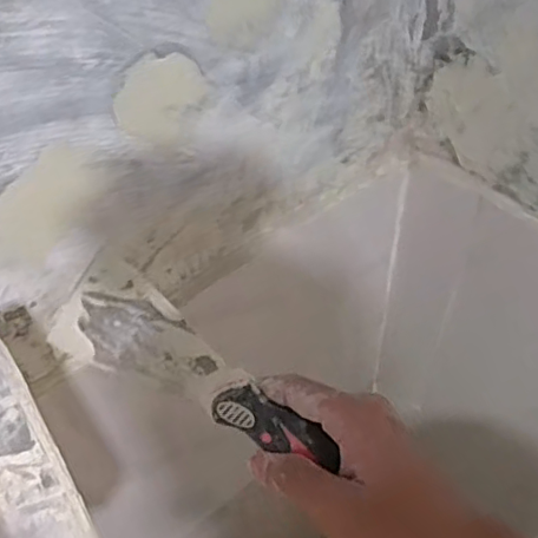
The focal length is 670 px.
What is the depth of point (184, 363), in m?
0.349
